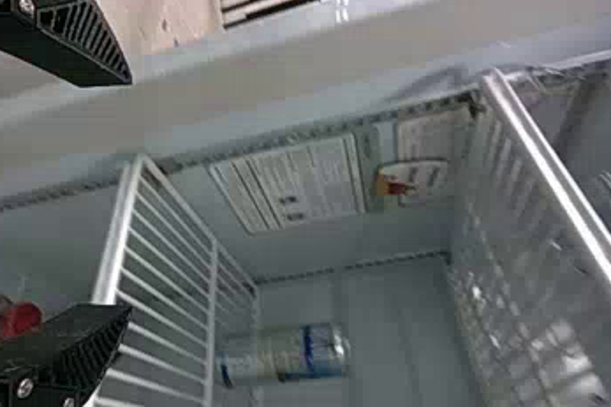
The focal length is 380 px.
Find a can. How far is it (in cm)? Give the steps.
Location: (284, 355)
Edges: (216, 360), (350, 348)
Apparent size = sqrt((350 - 216)^2 + (360 - 348)^2) = 135 px
Physical size ≈ 13.0 cm
Distance = focal length * physical size / apparent size = 380 * 13.0 / 135 = 36.6 cm
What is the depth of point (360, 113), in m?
0.319
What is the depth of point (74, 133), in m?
0.329
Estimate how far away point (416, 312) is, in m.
0.524
